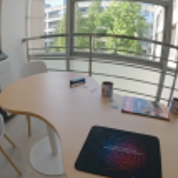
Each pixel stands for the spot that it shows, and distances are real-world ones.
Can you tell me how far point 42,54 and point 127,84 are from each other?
164.1 centimetres

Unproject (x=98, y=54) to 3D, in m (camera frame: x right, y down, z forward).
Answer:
(0.150, -0.562, 2.266)

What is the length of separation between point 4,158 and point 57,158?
2.093 feet

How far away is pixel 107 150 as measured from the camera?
489 millimetres

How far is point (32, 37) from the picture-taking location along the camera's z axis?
2.528m

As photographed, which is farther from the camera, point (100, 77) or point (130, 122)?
point (100, 77)

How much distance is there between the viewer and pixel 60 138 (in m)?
0.551

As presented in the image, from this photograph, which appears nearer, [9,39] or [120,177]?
[120,177]

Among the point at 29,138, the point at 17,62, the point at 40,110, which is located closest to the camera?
the point at 40,110

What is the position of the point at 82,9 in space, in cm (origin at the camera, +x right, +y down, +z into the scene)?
(-12.1, -135.9, 214.5)

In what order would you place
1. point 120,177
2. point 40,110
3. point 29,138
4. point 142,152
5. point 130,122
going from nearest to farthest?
point 120,177 < point 142,152 < point 130,122 < point 40,110 < point 29,138

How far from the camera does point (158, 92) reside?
81.11 inches

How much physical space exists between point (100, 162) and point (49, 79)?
993 millimetres

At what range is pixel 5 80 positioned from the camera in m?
1.835

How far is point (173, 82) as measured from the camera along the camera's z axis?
74.45 inches

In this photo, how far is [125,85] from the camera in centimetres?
224.5

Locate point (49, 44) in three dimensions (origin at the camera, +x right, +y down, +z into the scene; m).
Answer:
(-0.720, -0.862, 2.535)

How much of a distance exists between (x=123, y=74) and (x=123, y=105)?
57.81 inches

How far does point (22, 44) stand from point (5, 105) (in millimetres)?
2071

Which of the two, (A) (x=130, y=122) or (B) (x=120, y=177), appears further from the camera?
(A) (x=130, y=122)

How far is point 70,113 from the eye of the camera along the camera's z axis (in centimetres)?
73.0

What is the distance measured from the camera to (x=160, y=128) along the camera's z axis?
0.617 meters

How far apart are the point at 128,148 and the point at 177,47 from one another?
5.988 feet
